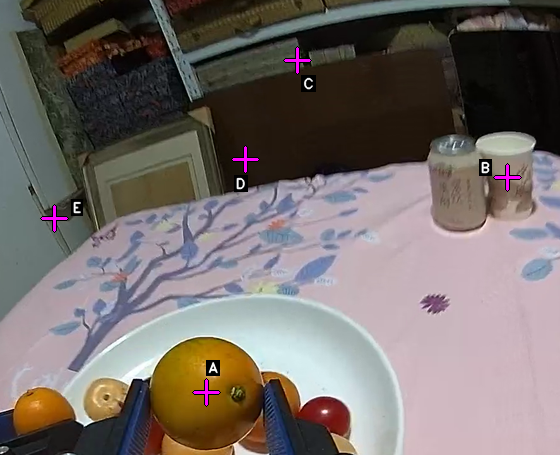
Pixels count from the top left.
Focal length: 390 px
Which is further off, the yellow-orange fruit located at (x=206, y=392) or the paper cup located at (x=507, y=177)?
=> The paper cup
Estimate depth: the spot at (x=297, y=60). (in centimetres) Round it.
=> 127 cm
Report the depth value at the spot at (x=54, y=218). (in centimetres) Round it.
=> 146 cm
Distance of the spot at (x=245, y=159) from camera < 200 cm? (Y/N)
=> Y
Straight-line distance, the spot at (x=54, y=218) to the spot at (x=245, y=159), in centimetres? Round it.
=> 85 cm
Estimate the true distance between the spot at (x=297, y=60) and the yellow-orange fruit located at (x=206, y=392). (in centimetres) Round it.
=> 133 cm
